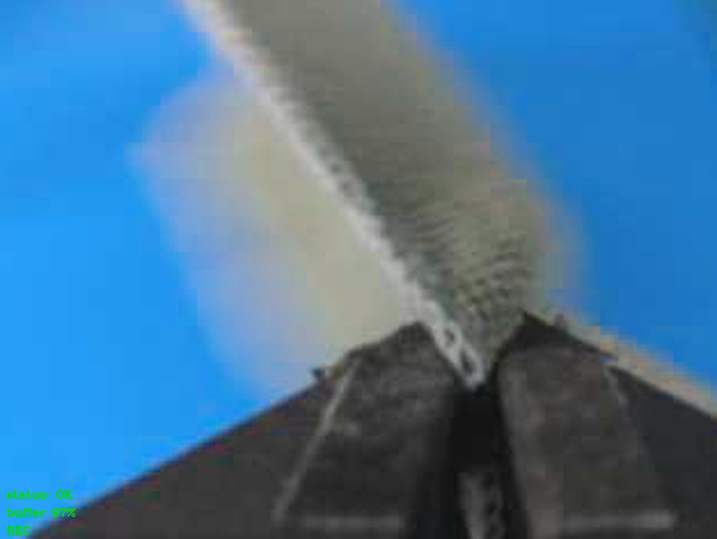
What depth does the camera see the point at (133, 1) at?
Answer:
approximately 73.2 centimeters
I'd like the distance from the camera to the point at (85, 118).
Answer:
approximately 70.7 centimeters
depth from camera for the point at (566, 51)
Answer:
approximately 69.0 centimeters
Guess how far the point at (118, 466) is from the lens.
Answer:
approximately 61.8 centimeters
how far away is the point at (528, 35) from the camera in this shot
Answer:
approximately 69.6 centimeters
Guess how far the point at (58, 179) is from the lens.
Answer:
approximately 70.5 centimeters
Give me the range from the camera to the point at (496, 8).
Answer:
approximately 70.6 centimeters
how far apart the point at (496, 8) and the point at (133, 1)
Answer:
approximately 17.6 centimeters
